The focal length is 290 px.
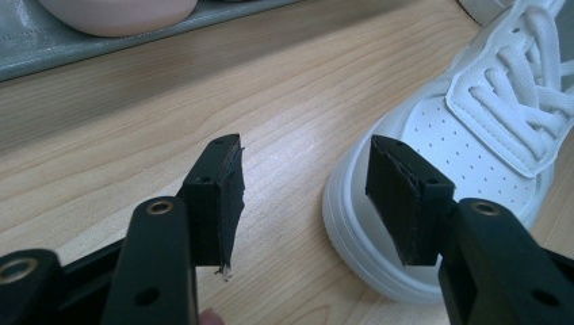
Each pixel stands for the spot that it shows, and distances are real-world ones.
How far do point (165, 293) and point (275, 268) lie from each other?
0.105m

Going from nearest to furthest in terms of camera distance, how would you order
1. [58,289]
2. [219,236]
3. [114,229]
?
[58,289], [219,236], [114,229]

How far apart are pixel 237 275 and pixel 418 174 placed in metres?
0.103

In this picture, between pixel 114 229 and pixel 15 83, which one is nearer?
pixel 114 229

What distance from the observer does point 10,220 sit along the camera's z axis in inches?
5.11

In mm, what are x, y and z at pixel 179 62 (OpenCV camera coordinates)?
(-73, -67, 198)

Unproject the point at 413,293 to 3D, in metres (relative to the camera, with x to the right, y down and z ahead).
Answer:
(0.056, 0.058, 0.130)

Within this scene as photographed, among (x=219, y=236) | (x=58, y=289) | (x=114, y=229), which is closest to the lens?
(x=58, y=289)

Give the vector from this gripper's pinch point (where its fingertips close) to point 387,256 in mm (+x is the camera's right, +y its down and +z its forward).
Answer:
(40, 46, 22)

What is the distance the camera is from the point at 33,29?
175mm

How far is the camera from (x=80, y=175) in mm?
147

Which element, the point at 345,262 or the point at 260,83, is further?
the point at 260,83

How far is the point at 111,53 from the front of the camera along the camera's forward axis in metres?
0.186

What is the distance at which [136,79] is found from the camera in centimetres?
18.2

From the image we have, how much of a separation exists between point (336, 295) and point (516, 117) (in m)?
0.128

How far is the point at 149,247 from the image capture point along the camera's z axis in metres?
0.062

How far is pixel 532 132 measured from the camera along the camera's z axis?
5.73 inches

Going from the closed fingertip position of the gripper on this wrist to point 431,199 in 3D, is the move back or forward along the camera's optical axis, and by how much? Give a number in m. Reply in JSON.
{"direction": "back", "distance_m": 0.032}

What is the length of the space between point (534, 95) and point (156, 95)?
0.211 metres

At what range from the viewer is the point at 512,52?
15.3 centimetres

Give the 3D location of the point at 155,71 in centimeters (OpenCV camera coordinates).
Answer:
(-8.5, -5.9, 18.9)

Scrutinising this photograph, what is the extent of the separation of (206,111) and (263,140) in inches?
1.57

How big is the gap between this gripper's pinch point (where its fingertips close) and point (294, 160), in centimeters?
7.8

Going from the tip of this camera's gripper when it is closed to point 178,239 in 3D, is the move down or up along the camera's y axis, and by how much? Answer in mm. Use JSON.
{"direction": "down", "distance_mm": 21}

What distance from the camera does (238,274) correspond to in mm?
145

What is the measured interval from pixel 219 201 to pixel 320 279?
98 millimetres
